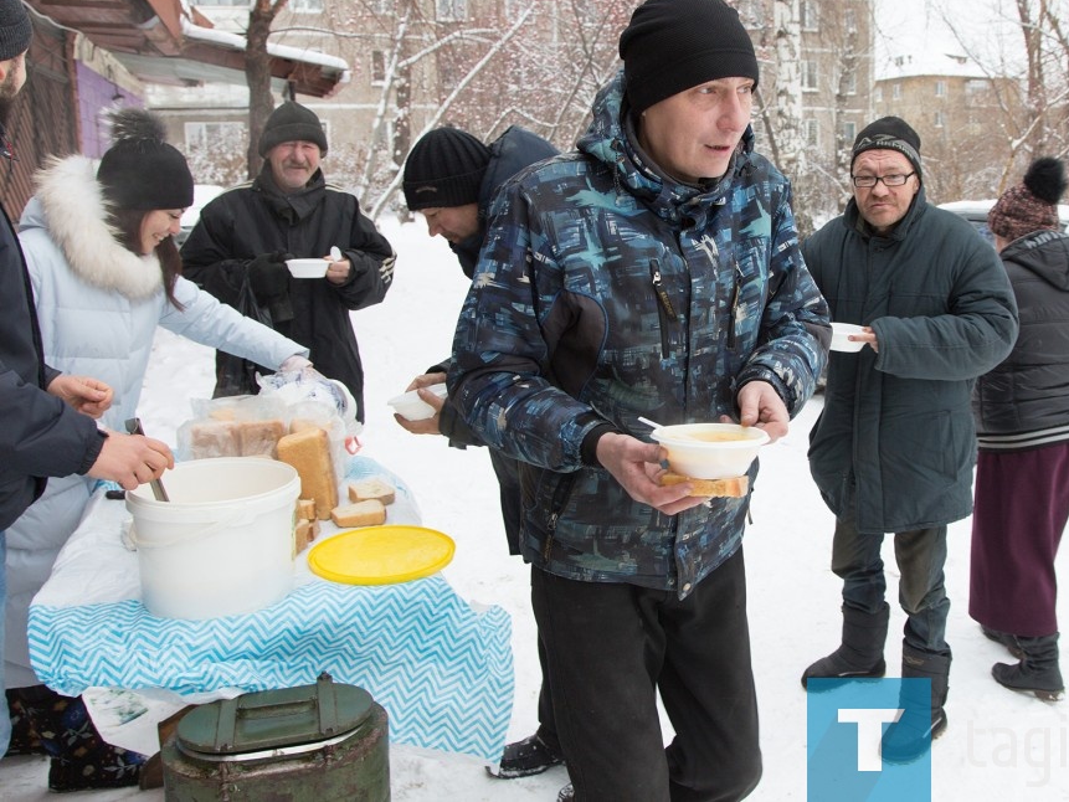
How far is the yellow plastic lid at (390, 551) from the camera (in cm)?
234.0
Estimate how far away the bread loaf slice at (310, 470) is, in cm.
262.9
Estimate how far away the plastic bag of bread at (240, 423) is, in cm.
271.1
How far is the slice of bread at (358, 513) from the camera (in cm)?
259.6
